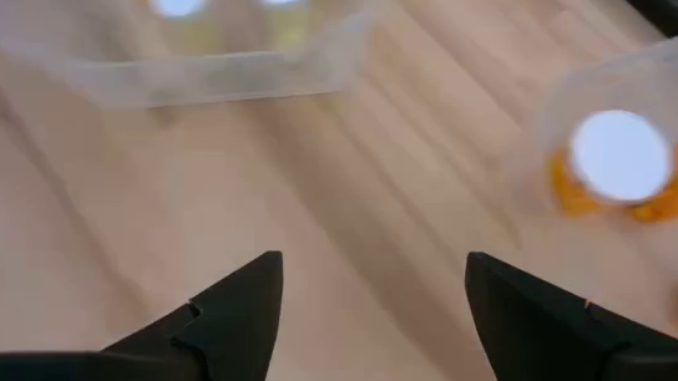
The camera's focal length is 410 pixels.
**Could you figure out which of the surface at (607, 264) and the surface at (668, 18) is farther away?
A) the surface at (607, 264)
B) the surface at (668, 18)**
B) the surface at (668, 18)

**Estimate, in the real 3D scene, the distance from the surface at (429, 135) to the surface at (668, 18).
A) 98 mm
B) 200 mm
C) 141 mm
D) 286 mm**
B) 200 mm

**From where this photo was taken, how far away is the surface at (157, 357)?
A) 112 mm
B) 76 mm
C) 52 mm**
C) 52 mm

